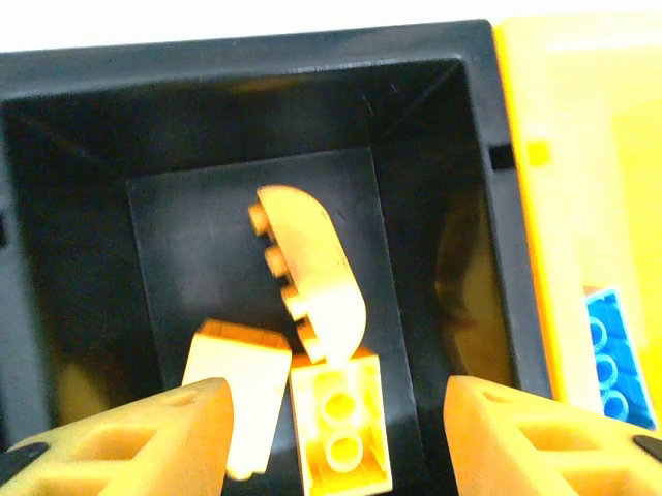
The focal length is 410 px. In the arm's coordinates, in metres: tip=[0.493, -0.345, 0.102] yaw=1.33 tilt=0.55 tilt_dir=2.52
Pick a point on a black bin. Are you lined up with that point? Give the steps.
Black bin: at (139, 150)
Where the gripper would land: (308, 358)
Gap right in the image ~ -0.052 m
Gap up in the image ~ 0.066 m
Image right, in the arm's axes = (cos(yaw), sin(yaw)) = (cos(1.33), sin(1.33)) = (0.238, 0.971)
Image up, in the arm's axes = (-sin(yaw), cos(yaw)) = (-0.971, 0.238)
Move = gap right * image right + gap up * image up = -0.052 * (0.238, 0.971) + 0.066 * (-0.971, 0.238) = (-0.076, -0.035) m
Target = tip + move = (0.493, -0.345) + (-0.076, -0.035) = (0.417, -0.380) m
Distance to move = sqrt((-0.076)**2 + (-0.035)**2) = 0.084 m
Lined up (within 0.02 m)? 0.084 >= 0.02, so no
